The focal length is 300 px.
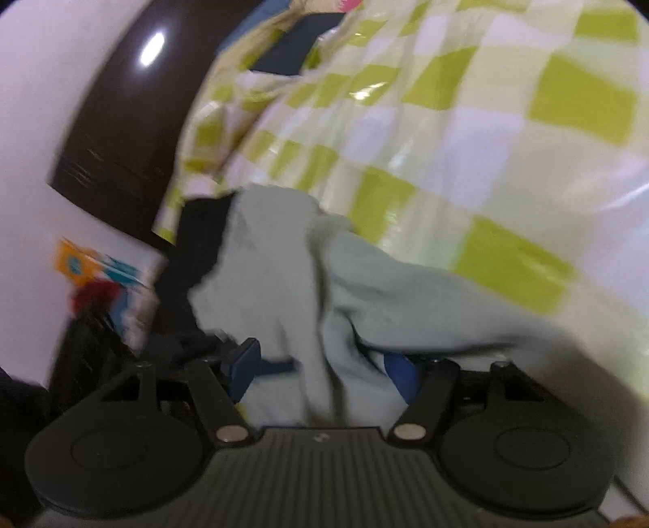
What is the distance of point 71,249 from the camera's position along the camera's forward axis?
0.753 m

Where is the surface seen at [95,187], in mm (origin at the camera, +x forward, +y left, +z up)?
(777, 771, 283)

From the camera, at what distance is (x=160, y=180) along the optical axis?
0.872 m

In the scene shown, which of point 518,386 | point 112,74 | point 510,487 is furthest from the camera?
point 112,74

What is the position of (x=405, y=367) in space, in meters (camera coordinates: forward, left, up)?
(0.102, -0.029, -0.035)

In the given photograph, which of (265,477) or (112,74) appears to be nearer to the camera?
(265,477)

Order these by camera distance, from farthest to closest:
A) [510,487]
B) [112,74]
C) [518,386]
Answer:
[112,74]
[518,386]
[510,487]

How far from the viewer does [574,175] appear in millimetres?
101

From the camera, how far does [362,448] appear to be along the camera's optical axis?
0.053 m

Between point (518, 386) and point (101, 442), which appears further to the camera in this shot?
point (518, 386)

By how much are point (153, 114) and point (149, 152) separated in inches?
5.19

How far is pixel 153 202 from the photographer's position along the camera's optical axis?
88.3 cm

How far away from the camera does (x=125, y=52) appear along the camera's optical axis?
650 millimetres

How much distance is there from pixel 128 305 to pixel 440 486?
3.461 ft

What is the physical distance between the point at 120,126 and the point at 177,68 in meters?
0.271

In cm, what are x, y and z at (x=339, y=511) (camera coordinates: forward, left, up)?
(3.6, -0.3, -3.8)

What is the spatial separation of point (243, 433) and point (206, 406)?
1.5 cm

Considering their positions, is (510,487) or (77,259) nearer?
(510,487)

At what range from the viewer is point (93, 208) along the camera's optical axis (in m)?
0.789

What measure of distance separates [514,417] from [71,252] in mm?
1143

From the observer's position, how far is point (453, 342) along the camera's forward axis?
10.6 centimetres

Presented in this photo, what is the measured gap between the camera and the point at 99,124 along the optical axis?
2.366 feet

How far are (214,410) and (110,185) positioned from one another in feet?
3.480
